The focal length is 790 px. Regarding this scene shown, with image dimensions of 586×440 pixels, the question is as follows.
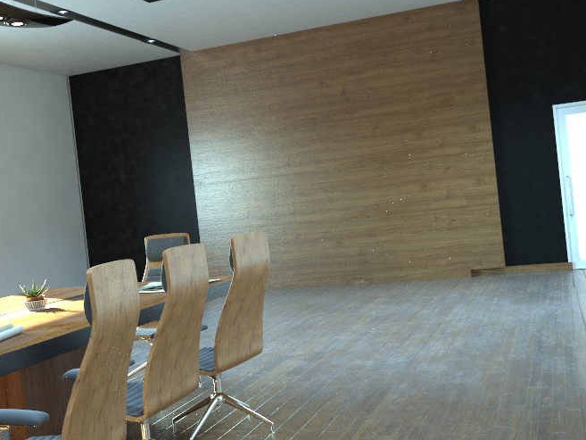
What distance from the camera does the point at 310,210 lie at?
454 inches

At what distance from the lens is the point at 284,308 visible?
9.58 meters

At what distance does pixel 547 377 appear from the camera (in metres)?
5.06

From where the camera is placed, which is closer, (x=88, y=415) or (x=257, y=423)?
(x=88, y=415)

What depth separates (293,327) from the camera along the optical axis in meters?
8.07

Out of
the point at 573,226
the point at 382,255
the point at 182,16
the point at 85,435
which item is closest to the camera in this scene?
the point at 85,435

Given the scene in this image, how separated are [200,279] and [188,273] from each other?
0.40 ft

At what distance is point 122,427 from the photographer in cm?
307

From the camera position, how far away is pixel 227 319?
14.1 ft

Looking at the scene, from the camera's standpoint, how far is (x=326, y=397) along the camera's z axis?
508cm

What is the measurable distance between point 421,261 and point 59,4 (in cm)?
582

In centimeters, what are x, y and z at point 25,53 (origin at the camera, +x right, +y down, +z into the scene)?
(-372, -231, 1081)

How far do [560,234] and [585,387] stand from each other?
6.16 m

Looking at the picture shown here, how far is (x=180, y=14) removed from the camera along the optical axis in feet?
31.8

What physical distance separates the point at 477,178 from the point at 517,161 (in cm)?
56

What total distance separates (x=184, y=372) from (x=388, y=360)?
2611 mm

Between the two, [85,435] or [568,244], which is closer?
[85,435]

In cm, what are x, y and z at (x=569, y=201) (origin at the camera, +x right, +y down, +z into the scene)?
(359, -24, 1049)

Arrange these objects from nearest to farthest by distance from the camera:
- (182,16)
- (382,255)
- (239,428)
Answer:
1. (239,428)
2. (182,16)
3. (382,255)

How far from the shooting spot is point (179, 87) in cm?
1217

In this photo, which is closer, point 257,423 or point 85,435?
point 85,435

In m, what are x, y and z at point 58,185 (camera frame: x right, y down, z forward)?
(-3.70, -0.55, 12.29)

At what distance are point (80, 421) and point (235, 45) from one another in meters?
9.64
